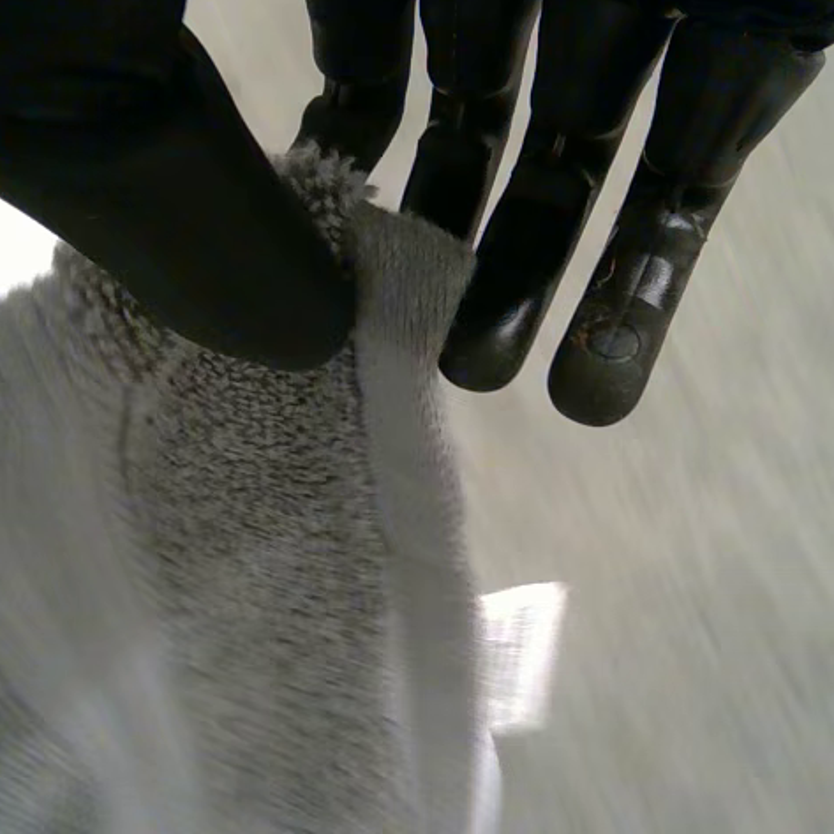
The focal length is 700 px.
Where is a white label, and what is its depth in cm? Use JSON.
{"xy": [521, 655], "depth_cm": 61.2}
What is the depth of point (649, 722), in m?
0.59
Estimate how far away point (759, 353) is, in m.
0.54
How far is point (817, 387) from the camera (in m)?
0.53
